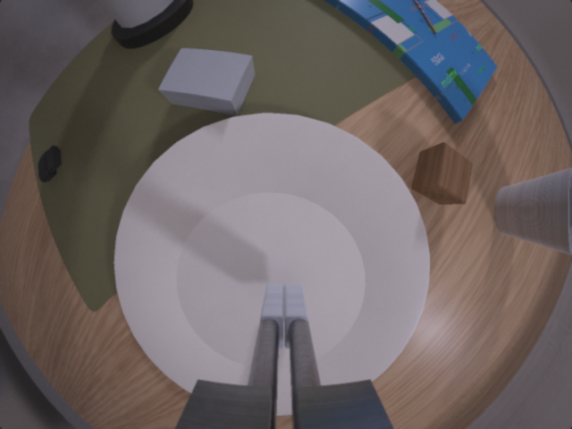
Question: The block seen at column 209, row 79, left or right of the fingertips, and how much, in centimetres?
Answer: 4.8 cm to the left.

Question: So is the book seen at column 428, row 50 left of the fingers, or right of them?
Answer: Right.

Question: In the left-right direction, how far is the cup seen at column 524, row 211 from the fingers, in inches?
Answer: 8.3 in to the right.

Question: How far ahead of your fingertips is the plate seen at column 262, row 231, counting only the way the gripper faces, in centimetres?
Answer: Roughly 1.8 cm.

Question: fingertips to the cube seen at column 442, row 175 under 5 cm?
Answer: No.

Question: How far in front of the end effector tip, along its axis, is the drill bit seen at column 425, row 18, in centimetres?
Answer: Roughly 2.5 cm.

